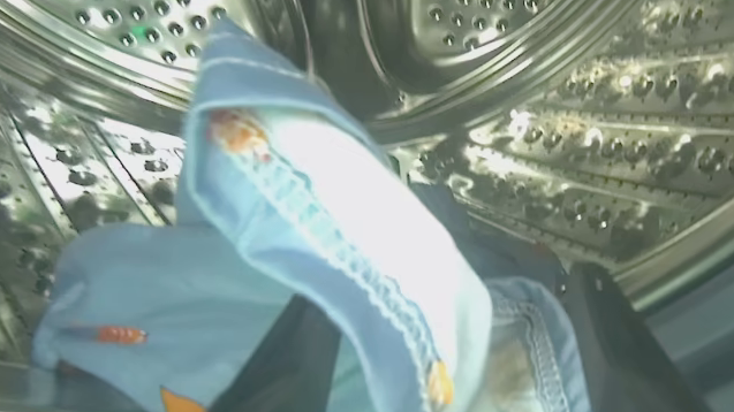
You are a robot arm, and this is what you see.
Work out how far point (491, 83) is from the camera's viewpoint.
0.40 meters.

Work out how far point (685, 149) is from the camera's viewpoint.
0.27 meters.

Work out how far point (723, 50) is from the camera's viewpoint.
0.27 meters.

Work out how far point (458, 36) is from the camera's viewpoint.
0.39 meters.

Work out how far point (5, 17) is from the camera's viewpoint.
0.38 meters.

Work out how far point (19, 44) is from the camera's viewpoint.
0.39 meters.

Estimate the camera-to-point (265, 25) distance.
0.39 meters.

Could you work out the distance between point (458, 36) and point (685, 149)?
0.18 meters.

